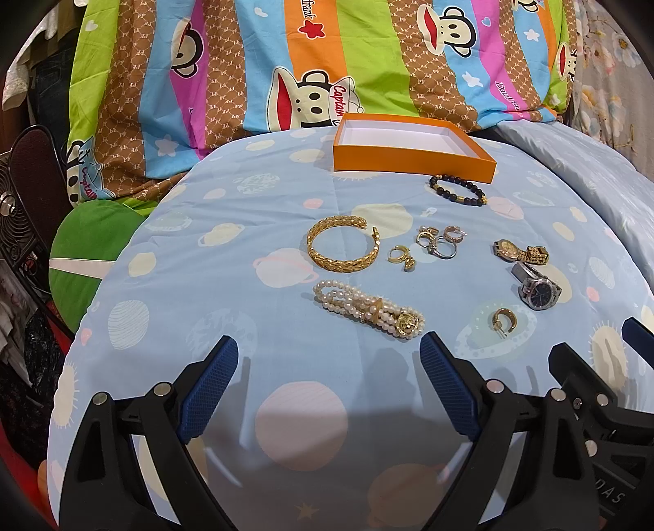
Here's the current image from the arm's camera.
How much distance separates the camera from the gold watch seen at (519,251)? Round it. Roughly 0.17 metres.
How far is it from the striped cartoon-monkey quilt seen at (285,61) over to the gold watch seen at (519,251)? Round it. approx 0.57 metres
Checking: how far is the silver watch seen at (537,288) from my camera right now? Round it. I'd estimate 0.13 metres.
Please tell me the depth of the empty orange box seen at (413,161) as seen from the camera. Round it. That's 0.26 metres.
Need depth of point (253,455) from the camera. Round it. 0.10 metres.
